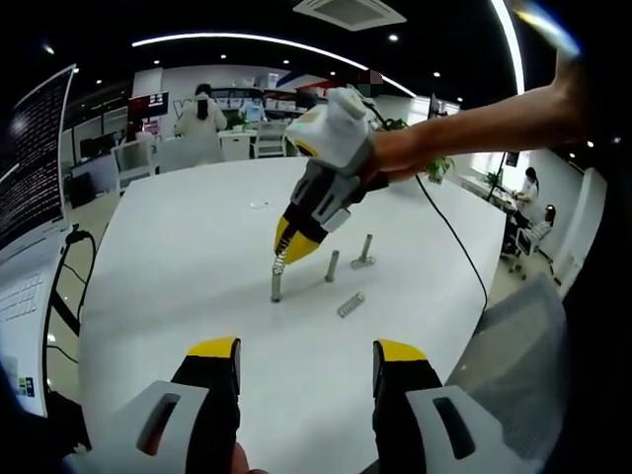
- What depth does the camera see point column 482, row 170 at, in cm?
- 352.9 cm, roughly.
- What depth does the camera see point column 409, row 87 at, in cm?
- 426.6 cm, roughly.
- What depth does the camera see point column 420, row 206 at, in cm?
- 75.9 cm, roughly.
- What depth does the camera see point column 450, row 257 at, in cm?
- 46.6 cm, roughly.
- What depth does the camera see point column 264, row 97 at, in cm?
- 446.8 cm, roughly.
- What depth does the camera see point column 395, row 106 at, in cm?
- 488.3 cm, roughly.
